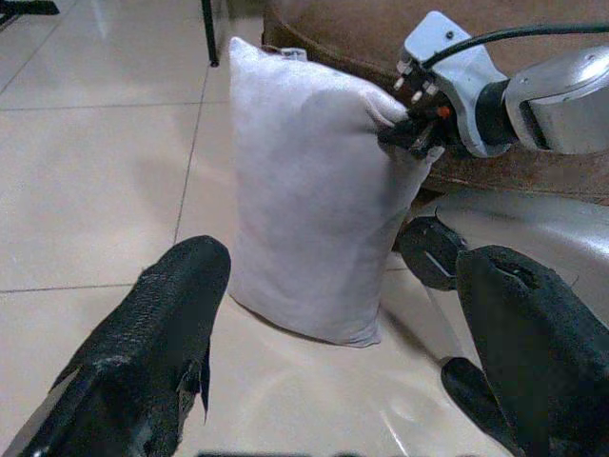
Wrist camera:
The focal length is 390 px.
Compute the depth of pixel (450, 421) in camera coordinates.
0.578 metres

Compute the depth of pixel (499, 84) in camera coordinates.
0.286 metres

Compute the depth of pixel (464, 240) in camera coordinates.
0.385 metres

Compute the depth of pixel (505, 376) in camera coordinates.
0.079 metres

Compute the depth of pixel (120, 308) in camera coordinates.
0.068 metres

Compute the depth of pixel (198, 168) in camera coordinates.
0.860 metres

